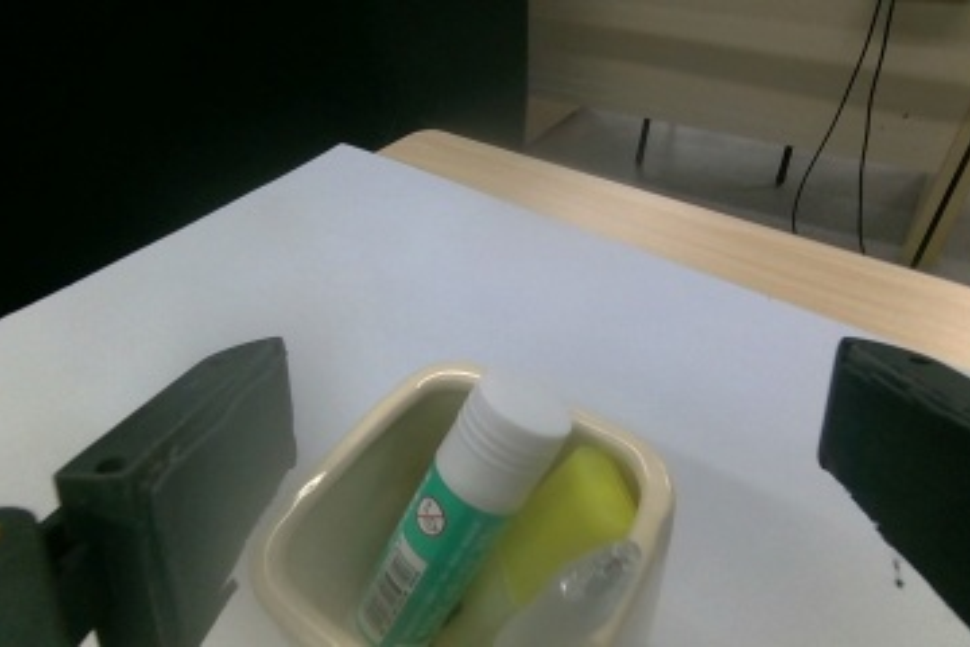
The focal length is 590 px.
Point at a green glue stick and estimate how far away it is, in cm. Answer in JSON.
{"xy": [510, 429], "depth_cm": 13.3}
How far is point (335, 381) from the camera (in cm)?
31.8
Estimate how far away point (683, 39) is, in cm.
133.9
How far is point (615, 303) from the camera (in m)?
0.35
